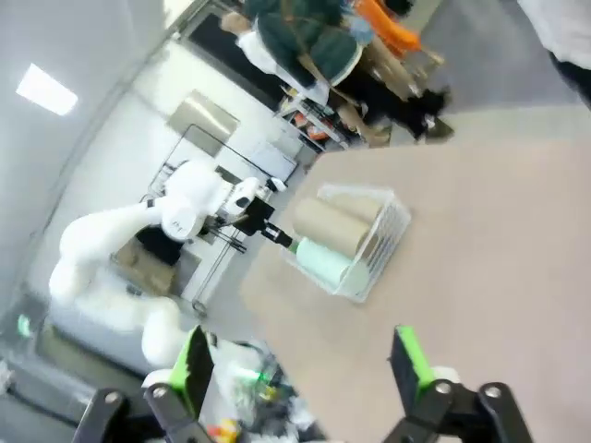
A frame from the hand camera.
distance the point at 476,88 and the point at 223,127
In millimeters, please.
2855 millimeters
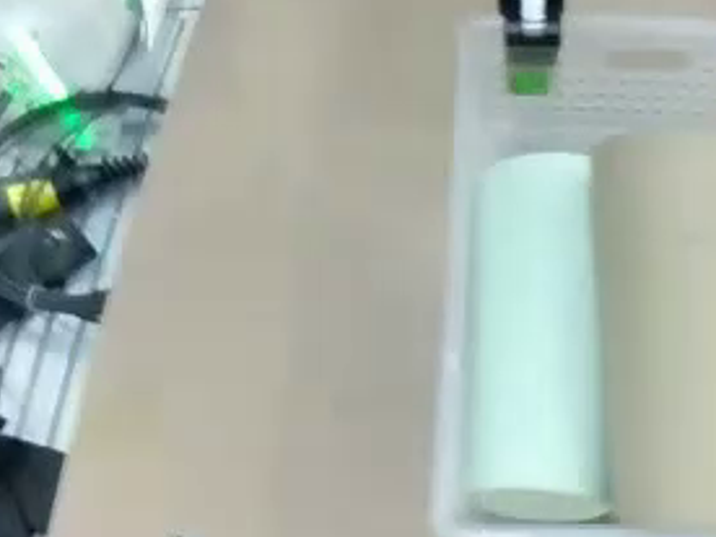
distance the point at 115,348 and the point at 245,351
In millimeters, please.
77 millimeters
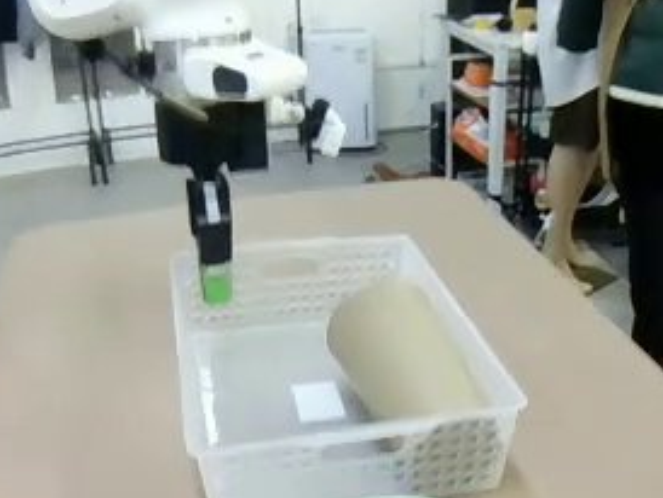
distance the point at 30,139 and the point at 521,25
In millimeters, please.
2280 millimeters
